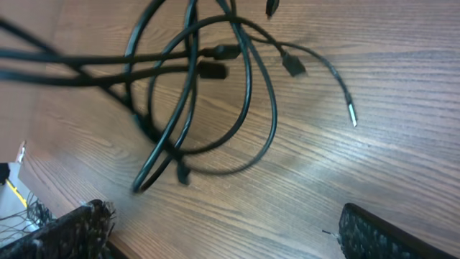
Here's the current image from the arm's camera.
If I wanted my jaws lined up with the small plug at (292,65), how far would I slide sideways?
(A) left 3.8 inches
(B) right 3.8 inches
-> (B)
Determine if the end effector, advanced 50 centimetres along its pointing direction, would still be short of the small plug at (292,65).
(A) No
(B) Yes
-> (A)
